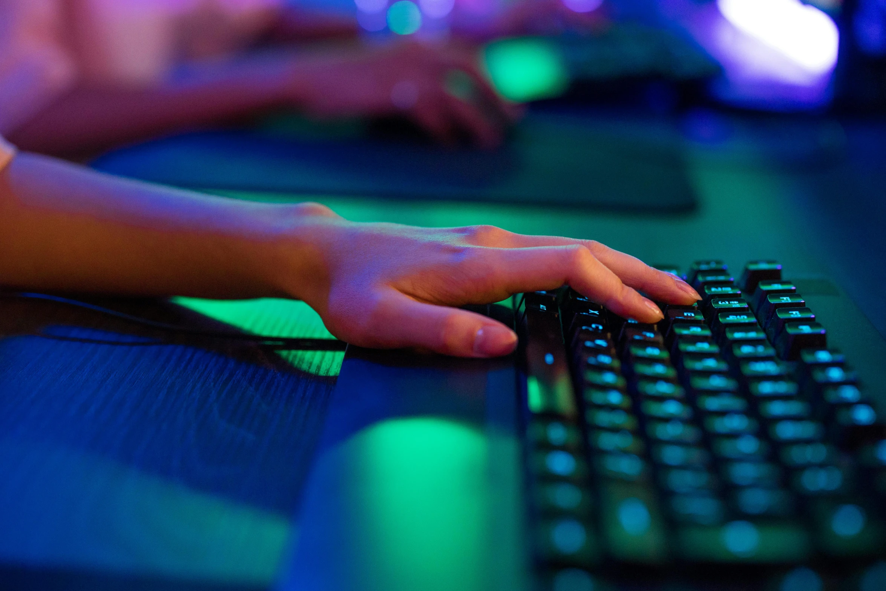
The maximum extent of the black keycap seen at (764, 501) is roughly 1.8 cm.
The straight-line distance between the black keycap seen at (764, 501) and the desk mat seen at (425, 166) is 30.8 cm.
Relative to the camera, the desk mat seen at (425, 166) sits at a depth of 51.8 cm.
